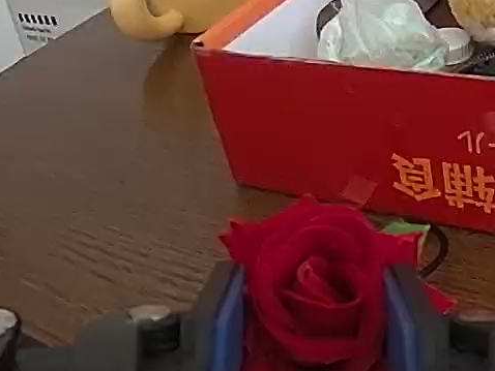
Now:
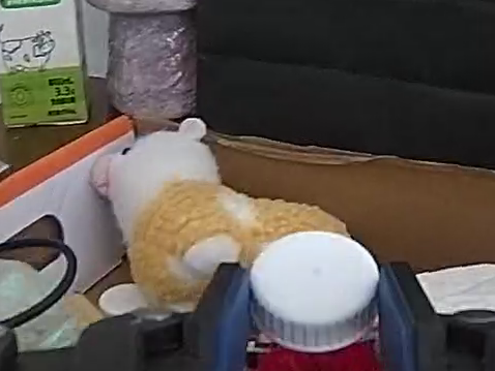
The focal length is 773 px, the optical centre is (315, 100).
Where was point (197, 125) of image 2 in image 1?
out of view
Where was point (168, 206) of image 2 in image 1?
out of view
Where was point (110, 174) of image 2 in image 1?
out of view
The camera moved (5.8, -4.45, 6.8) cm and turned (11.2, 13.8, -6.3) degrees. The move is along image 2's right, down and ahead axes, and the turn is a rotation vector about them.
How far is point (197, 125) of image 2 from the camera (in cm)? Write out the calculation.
In image 1: out of view, so can't triangulate
Depth ≈ 40.4 cm
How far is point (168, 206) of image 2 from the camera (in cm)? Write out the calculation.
In image 1: out of view, so can't triangulate
Depth ≈ 32.8 cm
